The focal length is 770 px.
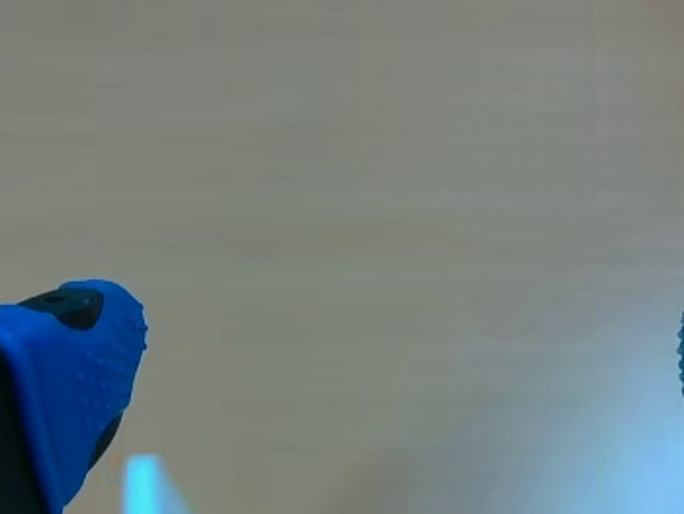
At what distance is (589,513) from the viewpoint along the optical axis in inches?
9.16

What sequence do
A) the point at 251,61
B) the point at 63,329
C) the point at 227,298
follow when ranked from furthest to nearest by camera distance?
the point at 251,61
the point at 227,298
the point at 63,329

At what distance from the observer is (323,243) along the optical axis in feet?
1.001

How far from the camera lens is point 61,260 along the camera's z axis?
0.301 metres

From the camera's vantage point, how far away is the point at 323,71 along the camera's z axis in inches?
14.82

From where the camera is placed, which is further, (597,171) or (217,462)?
(597,171)

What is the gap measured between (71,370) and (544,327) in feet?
0.687

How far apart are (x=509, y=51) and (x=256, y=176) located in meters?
0.148

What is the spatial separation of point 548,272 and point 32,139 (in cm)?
23.2

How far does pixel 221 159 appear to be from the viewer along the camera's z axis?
0.337m

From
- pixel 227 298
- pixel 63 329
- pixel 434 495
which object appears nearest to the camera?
pixel 63 329

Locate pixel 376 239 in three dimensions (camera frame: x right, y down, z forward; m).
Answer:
(0.014, -0.007, 0.306)

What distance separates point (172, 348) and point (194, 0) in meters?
0.223

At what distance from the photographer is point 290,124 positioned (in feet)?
1.152

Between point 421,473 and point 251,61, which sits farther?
point 251,61

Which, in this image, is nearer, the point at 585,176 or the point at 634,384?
the point at 634,384

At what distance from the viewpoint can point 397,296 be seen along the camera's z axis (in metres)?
0.288

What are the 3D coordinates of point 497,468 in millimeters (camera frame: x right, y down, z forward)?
(50, 68, 243)

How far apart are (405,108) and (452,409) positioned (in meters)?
0.157

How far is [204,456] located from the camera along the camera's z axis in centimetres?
24.8

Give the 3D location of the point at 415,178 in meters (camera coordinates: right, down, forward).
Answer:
(0.031, -0.033, 0.327)

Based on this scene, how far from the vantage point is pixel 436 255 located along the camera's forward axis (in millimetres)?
300
